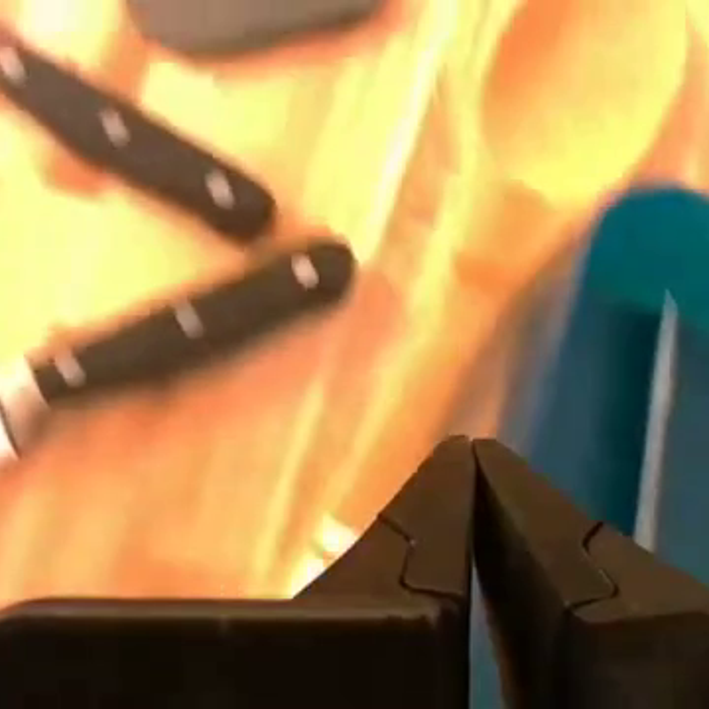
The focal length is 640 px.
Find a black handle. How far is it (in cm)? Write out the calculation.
Pixel: (211, 322)
Edge pixels: (44, 396), (352, 260)
Size in pixels = sqrt((352 - 44)**2 + (396 - 260)**2) = 337 px
Real size ~ 10.0 cm
Distance = focal length * real size / size in pixels = 640 * 10.0 / 337 = 19.0 cm
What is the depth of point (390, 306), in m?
0.209
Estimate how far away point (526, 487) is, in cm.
8.2
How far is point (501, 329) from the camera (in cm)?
20.9
